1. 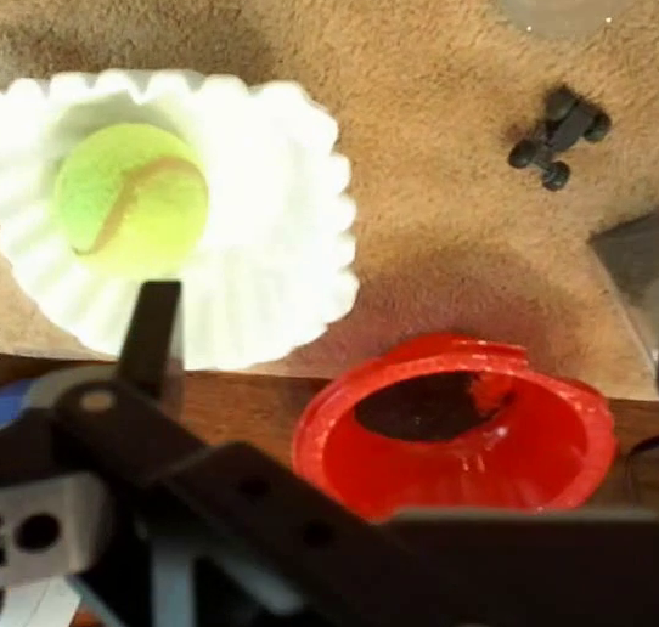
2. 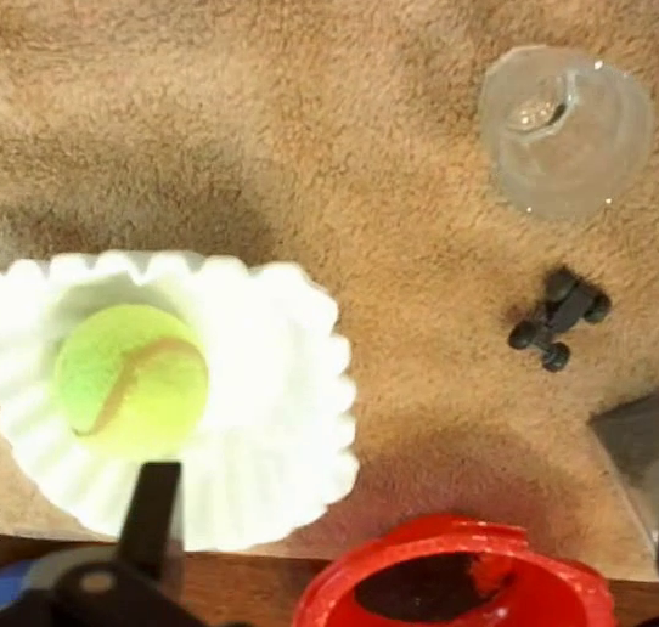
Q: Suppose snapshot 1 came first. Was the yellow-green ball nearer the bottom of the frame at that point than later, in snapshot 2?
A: no
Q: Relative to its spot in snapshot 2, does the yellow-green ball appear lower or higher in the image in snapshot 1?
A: higher
